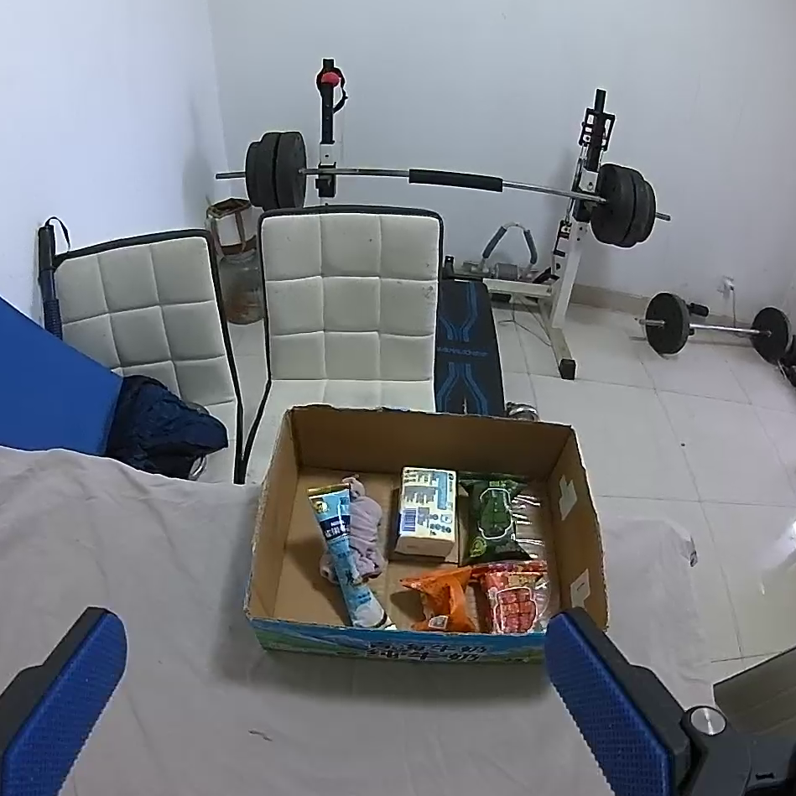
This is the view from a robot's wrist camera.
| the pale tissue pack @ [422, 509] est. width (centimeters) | 6.3 |
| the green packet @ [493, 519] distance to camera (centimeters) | 52.3 |
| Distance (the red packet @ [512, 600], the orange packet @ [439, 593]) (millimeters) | 78 |
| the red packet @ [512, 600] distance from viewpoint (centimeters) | 47.7 |
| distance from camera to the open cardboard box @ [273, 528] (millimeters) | 514 |
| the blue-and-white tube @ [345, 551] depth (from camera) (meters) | 0.488 |
